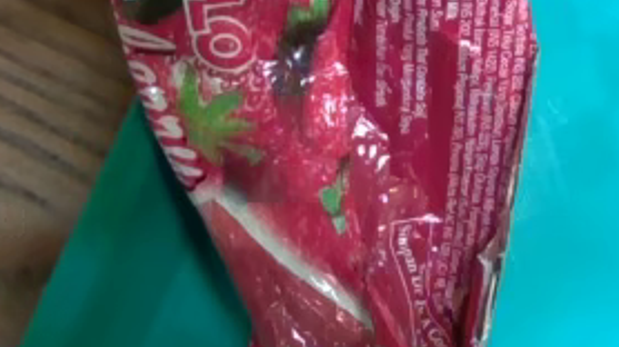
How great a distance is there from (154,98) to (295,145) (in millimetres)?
19

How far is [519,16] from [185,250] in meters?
0.063

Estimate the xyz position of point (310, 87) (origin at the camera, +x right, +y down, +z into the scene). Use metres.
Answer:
(0.000, -0.012, 0.099)

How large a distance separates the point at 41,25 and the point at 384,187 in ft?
0.197

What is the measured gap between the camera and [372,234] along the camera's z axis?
10.1 centimetres

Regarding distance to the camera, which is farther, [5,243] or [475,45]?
[5,243]

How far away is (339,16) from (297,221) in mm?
28

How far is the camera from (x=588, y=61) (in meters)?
0.125

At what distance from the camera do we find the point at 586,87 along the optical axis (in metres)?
0.126

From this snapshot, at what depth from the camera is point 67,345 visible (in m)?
0.111

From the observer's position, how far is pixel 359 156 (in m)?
0.102

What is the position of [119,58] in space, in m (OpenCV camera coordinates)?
(-0.030, -0.018, 0.118)

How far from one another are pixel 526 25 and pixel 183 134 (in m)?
0.047

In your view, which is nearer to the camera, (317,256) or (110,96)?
(317,256)

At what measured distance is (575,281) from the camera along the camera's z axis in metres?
0.129

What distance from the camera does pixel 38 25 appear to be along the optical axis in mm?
116

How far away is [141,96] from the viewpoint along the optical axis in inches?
3.75

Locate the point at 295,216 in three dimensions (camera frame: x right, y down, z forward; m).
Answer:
(-0.002, 0.006, 0.096)

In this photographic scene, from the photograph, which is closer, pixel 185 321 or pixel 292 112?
pixel 292 112

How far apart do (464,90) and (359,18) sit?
0.67 inches

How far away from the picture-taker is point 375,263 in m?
0.099
